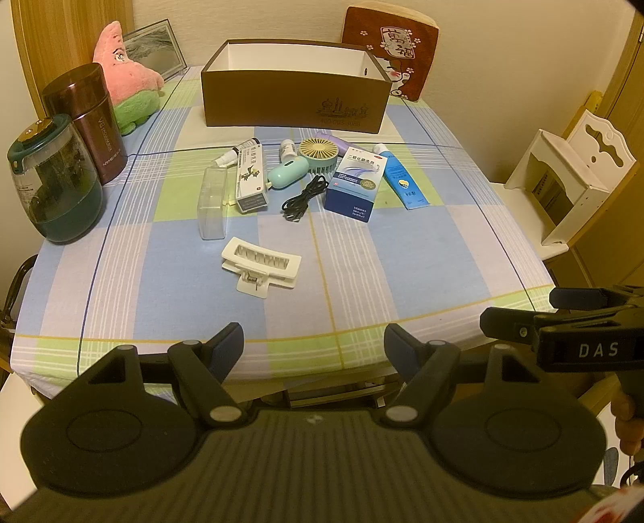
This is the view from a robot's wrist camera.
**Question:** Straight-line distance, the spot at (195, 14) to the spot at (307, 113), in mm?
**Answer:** 519 mm.

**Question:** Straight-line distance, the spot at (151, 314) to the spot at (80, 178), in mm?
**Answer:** 208 mm.

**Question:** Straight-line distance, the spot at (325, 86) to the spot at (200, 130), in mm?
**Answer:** 247 mm.

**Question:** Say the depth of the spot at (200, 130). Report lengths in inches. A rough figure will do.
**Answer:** 20 in.

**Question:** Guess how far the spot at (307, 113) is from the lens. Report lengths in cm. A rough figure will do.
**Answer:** 51 cm.

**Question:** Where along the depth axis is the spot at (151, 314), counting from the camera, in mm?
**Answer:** 293 mm.

